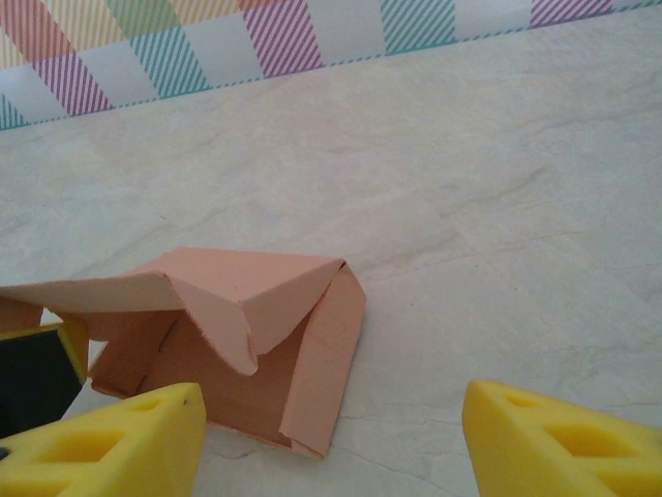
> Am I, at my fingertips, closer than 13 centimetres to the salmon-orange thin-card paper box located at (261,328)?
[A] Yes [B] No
A
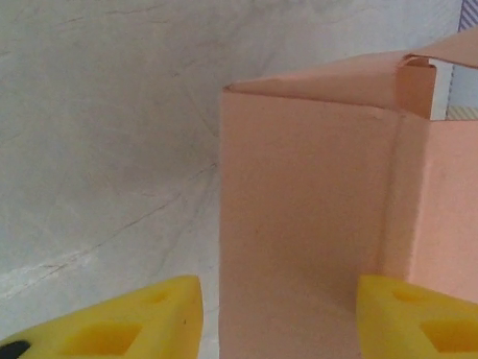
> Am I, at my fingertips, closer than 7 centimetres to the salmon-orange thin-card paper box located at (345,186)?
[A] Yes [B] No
A
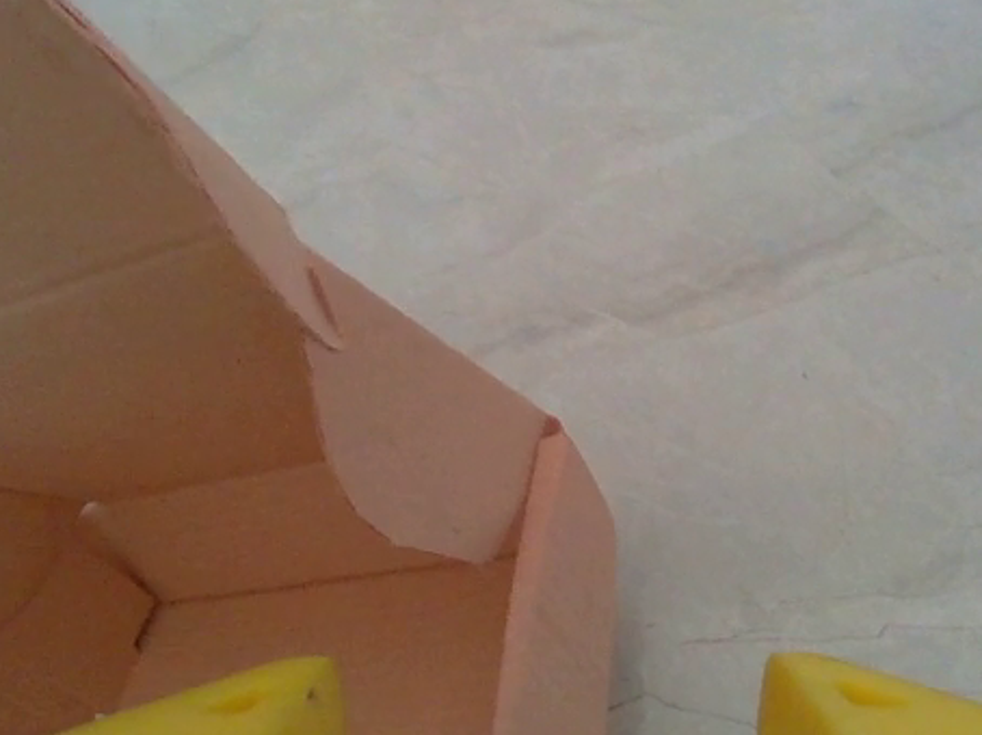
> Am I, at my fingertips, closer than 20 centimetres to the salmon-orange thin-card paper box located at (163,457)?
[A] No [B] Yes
B
